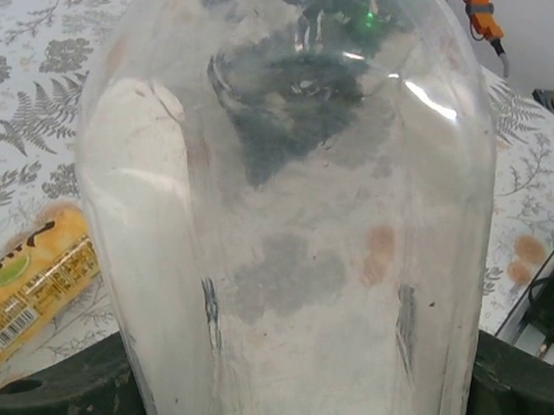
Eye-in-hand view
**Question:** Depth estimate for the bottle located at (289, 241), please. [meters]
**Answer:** Maybe 0.077 meters.

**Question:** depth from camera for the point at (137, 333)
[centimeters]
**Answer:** It's roughly 8.1 centimeters from the lens.

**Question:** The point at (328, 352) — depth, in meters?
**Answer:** The camera is 0.081 meters from the point at (328, 352).

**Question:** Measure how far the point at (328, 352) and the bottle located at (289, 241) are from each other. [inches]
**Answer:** My estimate is 0.8 inches.

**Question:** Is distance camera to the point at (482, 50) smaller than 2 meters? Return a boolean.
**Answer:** True

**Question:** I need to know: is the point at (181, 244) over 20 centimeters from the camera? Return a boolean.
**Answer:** False

